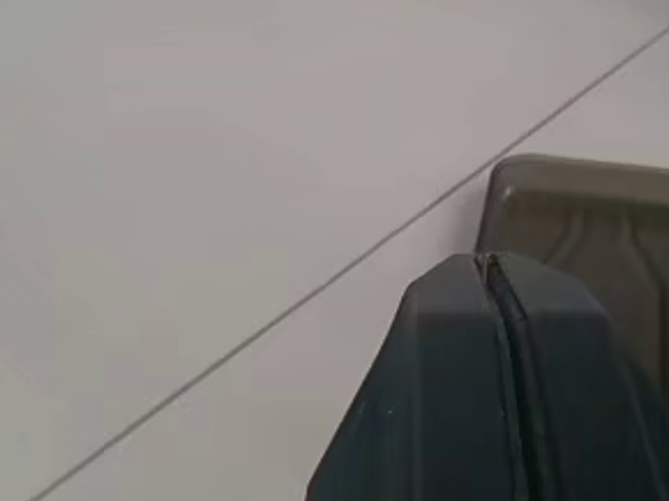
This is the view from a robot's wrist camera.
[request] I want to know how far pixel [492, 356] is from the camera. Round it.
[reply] Approximately 0.07 m.
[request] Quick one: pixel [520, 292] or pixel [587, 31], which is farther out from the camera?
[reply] Probably pixel [587, 31].
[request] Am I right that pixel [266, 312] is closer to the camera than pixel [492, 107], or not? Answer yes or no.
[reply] Yes
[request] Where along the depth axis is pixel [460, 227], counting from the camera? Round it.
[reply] It's roughly 0.30 m from the lens.
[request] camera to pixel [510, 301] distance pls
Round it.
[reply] It's about 0.08 m away.
